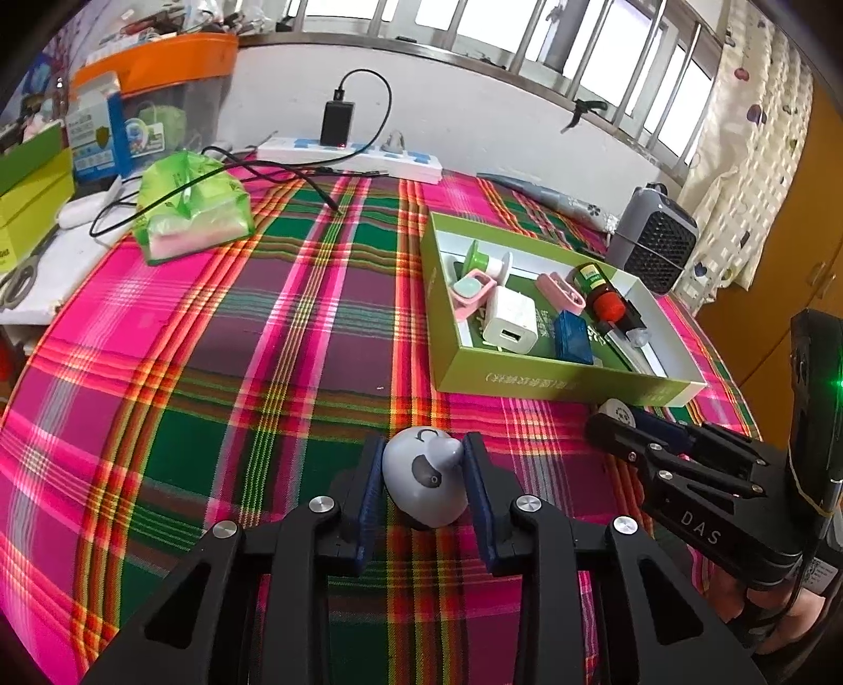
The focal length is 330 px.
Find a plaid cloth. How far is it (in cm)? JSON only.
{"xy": [197, 391], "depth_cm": 13.2}
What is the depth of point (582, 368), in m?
0.16
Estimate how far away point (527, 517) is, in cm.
7.2
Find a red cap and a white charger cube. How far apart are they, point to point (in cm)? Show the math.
Red cap: at (610, 307), depth ~ 24.5 cm
White charger cube: at (510, 329), depth ~ 19.2 cm
Offset across the image ~ 11.3 cm
Depth offset = 24.5 - 19.2 = 5.3 cm
Distance = sqrt(offset across the image**2 + depth offset**2) = sqrt(11.3**2 + 5.3**2) = 12.5 cm
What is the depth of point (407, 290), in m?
0.22
